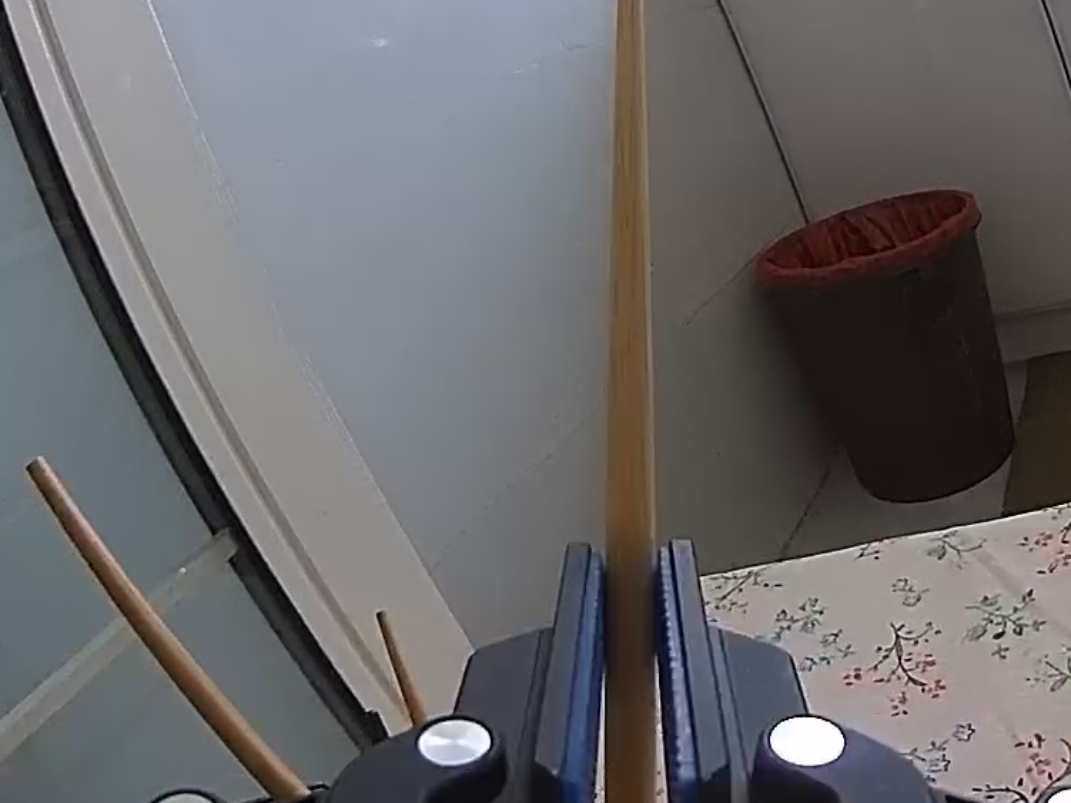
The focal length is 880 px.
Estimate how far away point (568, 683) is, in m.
0.087
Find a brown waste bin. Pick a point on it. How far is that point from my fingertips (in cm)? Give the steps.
Where the fingertips would meet: pixel (639, 601), depth ≈ 12.9 cm
Brown waste bin: pixel (882, 291), depth ≈ 85.9 cm
Forward = object depth - fingertip depth = 85.9 - 12.9 = 73.0 cm
Right of the fingertips ≈ 25.0 cm
Down from the fingertips ≈ -10.4 cm
Straight-line distance = √(forward² + right² + down²) = √(73.0² + 25.0² + (-10.4)²) = 77.9 cm
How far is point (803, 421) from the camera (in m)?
1.085
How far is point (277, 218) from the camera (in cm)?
53.9
